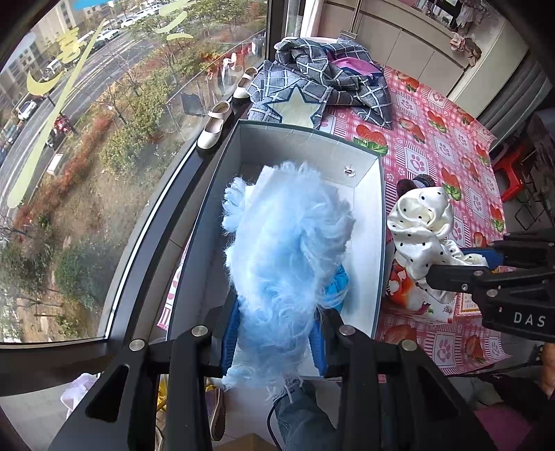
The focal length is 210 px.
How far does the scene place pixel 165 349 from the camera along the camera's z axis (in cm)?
6.8

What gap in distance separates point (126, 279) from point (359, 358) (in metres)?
0.785

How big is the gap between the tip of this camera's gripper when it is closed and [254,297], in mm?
41

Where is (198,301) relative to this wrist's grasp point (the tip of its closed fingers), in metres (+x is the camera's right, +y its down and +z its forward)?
(-0.096, 0.050, 0.127)

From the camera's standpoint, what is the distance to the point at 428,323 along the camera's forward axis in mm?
258

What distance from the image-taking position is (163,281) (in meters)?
0.750

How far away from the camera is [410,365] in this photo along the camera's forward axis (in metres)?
0.052

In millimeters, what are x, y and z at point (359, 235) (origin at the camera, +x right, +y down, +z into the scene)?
(125, -1, 287)

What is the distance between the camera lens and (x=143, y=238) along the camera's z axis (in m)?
0.666

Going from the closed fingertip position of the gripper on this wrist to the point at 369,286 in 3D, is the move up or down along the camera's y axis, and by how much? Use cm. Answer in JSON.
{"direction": "down", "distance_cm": 2.2}

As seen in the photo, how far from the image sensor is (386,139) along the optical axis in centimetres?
38.9

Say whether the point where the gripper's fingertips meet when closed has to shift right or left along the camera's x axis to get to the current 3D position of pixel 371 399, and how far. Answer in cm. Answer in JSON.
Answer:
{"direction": "right", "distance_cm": 2.9}

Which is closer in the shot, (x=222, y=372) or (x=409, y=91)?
(x=222, y=372)

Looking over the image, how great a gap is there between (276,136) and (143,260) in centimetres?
62.7

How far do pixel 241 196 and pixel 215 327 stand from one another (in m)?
0.066

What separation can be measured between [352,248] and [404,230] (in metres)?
0.186

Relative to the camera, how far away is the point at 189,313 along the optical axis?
22.5cm

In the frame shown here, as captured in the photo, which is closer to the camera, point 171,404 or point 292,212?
point 171,404

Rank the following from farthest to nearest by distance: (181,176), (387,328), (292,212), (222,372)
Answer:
(181,176)
(387,328)
(292,212)
(222,372)

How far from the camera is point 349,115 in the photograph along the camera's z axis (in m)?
0.402

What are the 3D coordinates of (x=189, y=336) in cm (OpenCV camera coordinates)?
(-3.2, 3.9, 7.2)

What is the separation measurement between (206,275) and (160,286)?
588 millimetres

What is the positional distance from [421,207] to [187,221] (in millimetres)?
808

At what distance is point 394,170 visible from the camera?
365 mm

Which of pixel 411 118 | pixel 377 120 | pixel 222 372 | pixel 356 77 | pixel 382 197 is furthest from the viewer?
pixel 411 118

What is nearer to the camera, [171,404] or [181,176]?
[171,404]

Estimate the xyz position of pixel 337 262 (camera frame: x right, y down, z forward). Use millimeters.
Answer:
(29, 11, 90)
